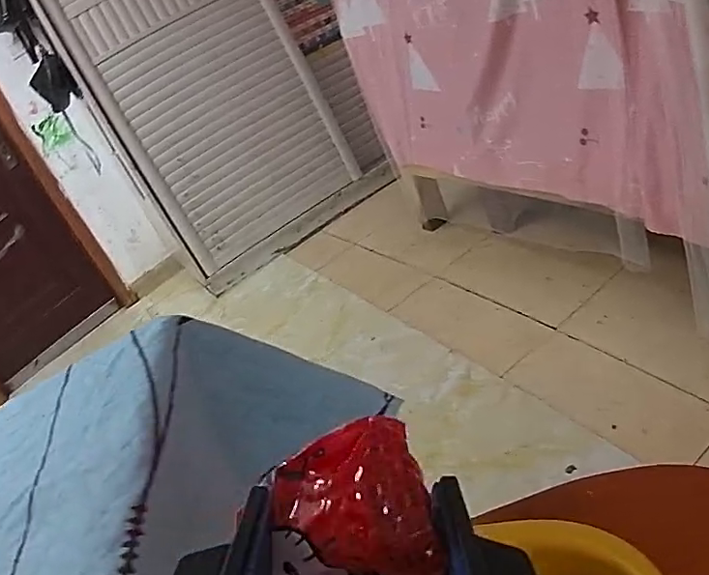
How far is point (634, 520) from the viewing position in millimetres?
463

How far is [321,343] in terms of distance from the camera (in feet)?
5.736

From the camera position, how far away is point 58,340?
2655 millimetres

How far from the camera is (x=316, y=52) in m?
2.307

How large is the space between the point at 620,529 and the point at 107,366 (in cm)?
44.3

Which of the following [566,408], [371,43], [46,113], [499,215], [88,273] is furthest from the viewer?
[88,273]

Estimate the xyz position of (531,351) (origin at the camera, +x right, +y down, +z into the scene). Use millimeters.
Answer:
(414, 144, 1343)

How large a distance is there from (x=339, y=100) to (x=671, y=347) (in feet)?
5.640

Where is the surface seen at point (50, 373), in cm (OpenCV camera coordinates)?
(-142.9, 37.4, 251.5)

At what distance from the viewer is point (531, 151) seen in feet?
4.509

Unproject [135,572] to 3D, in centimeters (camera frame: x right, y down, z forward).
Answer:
(-8.6, 11.0, 20.2)

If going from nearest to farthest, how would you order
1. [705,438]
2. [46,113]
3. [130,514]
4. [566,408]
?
[130,514] < [705,438] < [566,408] < [46,113]

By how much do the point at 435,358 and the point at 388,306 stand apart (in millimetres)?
321

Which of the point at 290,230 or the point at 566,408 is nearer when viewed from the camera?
the point at 566,408

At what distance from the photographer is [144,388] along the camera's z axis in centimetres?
30.6

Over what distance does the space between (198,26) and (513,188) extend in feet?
4.358

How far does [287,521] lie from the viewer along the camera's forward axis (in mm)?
107

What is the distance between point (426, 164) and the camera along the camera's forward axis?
1779 mm

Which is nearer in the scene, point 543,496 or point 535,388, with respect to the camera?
point 543,496

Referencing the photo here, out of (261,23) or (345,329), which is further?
(261,23)

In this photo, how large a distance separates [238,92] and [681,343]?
1.767 metres

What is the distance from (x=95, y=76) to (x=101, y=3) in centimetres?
28.2

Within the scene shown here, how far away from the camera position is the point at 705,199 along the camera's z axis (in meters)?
0.977
